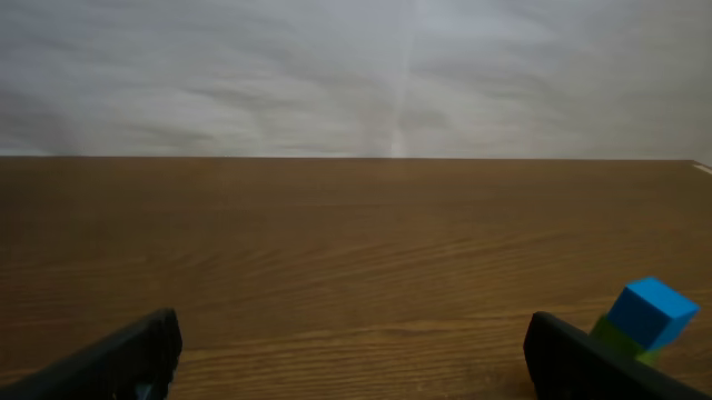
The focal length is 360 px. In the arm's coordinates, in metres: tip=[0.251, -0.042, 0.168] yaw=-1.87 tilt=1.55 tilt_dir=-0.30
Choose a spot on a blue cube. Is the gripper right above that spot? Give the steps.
Blue cube: at (651, 312)
Going straight down, the gripper lands: below the picture
Offset right in the picture ≈ 0.185 m
Offset up in the picture ≈ 0.101 m
Picture right, in the arm's axes = (cos(yaw), sin(yaw)) = (cos(-1.87), sin(-1.87)) = (-0.295, -0.956)
Picture up, in the arm's axes = (-sin(yaw), cos(yaw)) = (0.956, -0.295)
Move = offset right × picture right + offset up × picture up = 0.185 × (-0.295, -0.956) + 0.101 × (0.956, -0.295) = (0.042, -0.207) m
Goal = tip + move = (0.251, -0.042) + (0.042, -0.207) = (0.293, -0.249) m
Length of the move = √(0.042² + (-0.207)²) = 0.211 m
Lined up (within 0.02 m)? 0.211 ≥ 0.02, so no
